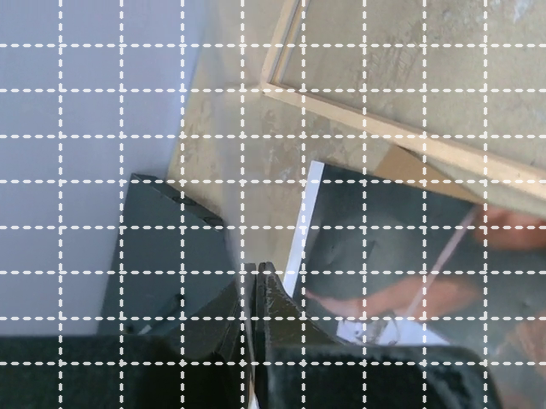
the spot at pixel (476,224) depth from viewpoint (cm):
30.8
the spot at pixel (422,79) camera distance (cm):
34.7
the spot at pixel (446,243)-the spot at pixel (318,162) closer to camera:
spot at pixel (446,243)
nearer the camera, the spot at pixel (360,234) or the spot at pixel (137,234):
spot at pixel (360,234)
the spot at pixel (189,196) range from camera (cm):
57.7
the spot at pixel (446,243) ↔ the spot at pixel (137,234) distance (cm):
46.1
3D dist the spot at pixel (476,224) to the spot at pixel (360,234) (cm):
11.1
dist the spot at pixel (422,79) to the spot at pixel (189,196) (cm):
37.3
